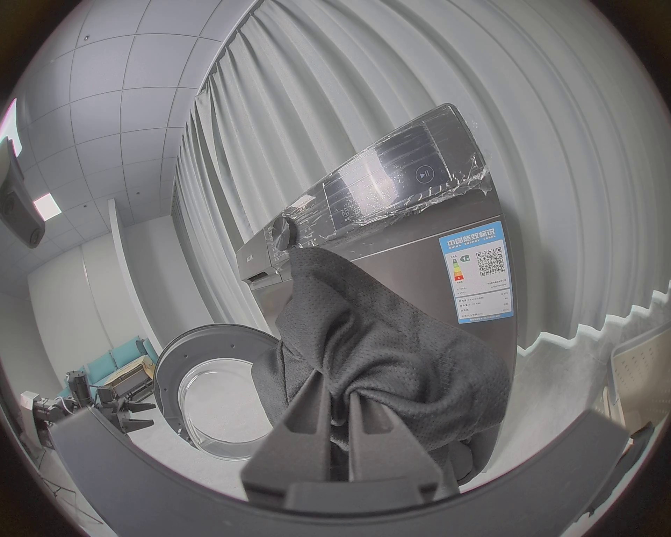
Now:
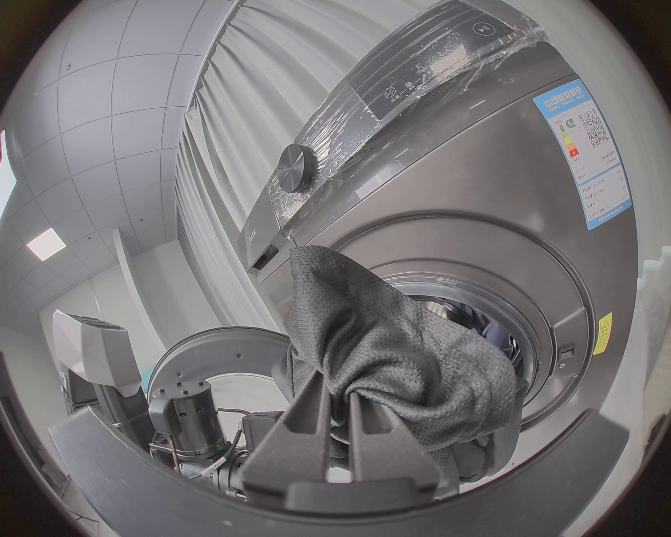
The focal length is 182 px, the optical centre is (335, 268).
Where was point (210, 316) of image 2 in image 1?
[196, 296]
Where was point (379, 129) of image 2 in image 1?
[335, 236]
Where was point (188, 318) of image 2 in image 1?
[175, 295]
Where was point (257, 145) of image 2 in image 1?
[261, 147]
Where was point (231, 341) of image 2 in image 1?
[228, 335]
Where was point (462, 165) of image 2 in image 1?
[380, 269]
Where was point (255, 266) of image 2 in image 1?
[249, 279]
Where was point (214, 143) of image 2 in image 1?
[221, 134]
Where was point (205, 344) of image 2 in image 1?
[208, 336]
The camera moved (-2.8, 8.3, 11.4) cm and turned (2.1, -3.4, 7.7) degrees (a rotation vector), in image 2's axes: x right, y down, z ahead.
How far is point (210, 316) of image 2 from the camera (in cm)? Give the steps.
Same point in image 1: (196, 296)
Lens distortion: too large to triangulate
Depth ≈ 307.2 cm
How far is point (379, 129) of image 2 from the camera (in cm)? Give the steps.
Same point in image 1: (335, 236)
Lens distortion: too large to triangulate
Depth ≈ 12.9 cm
